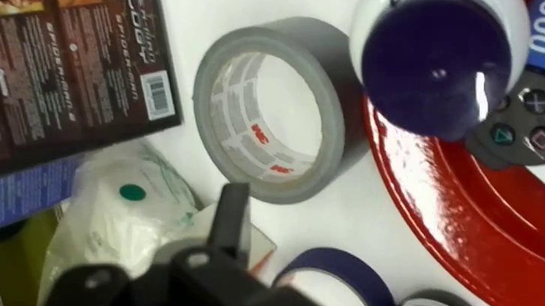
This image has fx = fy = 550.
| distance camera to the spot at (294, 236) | 38.5 cm |
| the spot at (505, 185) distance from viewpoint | 28.7 cm |
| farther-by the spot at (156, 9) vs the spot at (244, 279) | 28.0 cm |
